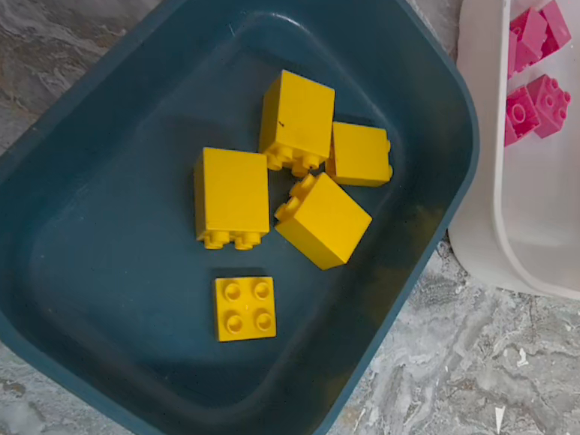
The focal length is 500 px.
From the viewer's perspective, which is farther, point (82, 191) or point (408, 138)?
point (408, 138)

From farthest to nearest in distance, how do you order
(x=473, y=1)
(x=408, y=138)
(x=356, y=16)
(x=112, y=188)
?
(x=473, y=1) > (x=408, y=138) > (x=356, y=16) > (x=112, y=188)

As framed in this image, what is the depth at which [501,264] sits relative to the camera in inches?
11.82

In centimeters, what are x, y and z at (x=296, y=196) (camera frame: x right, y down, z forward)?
(0.6, -0.9, 28.8)

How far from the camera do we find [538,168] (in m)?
0.401

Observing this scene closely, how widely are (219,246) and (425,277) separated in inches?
5.72

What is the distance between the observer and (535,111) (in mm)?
374

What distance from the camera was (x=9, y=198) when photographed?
21.8 cm

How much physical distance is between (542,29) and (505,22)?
86mm

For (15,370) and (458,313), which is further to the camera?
(458,313)

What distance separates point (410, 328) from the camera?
13.05 inches

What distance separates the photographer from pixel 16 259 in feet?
0.809

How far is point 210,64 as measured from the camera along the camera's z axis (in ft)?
1.019

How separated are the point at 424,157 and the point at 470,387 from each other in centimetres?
15.7

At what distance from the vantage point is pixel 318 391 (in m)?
0.250

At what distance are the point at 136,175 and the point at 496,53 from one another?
0.740 feet

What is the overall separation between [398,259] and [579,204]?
0.221 metres

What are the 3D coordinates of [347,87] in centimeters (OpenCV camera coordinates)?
(4.0, -7.7, 34.1)

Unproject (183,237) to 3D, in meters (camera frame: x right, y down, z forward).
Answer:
(-0.054, 0.012, 0.288)

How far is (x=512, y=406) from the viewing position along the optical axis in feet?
1.148

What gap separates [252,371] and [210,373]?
0.075 ft

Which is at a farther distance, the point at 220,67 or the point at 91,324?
the point at 220,67

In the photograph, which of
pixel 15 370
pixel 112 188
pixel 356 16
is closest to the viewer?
pixel 15 370
